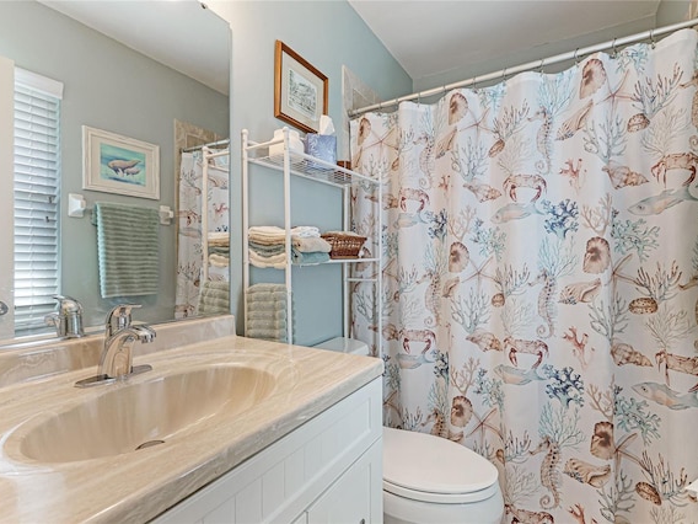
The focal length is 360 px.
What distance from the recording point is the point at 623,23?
191cm

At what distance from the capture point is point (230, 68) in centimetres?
116

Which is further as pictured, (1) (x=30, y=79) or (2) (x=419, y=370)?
(2) (x=419, y=370)

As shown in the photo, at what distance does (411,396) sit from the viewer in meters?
1.69

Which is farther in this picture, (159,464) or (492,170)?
(492,170)

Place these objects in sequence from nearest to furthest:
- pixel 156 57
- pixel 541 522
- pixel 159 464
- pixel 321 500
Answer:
1. pixel 159 464
2. pixel 321 500
3. pixel 156 57
4. pixel 541 522

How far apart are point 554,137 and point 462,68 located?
120cm

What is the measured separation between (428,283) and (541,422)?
704mm

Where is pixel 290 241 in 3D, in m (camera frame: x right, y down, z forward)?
(-0.19, -0.07, 1.21)

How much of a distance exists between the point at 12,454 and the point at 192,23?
1.11 metres

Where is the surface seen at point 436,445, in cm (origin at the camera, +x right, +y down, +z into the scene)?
(33, 70, 137)

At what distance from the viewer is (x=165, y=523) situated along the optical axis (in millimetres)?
418

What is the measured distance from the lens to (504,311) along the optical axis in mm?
1486

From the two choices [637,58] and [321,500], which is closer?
[321,500]

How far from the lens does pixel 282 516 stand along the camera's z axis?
577 millimetres

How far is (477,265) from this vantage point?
1543 mm

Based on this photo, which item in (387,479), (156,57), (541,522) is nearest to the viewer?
(156,57)

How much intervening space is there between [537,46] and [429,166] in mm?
1171

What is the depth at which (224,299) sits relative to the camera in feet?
3.81

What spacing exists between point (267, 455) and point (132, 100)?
35.1 inches

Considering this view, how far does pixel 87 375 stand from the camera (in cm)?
77

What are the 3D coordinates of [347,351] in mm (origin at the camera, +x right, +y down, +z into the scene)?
(-7, 366, 1491)

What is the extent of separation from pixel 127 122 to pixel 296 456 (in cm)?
87
